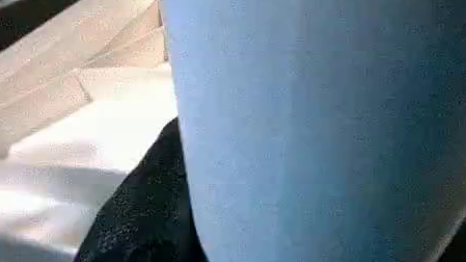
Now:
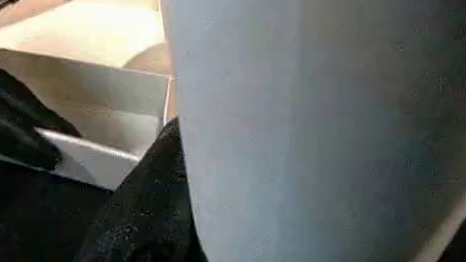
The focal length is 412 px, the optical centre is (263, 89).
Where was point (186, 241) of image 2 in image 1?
on the gripper
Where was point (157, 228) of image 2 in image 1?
on the gripper
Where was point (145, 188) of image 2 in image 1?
on the gripper
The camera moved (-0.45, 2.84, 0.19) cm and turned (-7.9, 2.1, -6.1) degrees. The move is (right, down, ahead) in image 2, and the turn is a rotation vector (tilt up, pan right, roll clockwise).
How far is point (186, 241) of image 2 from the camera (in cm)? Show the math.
Match in image 1: it moves with the camera, so can't triangulate
Estimated depth ≈ 7.4 cm
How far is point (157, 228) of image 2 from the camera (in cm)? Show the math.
Match in image 1: it moves with the camera, so can't triangulate
Estimated depth ≈ 7.3 cm
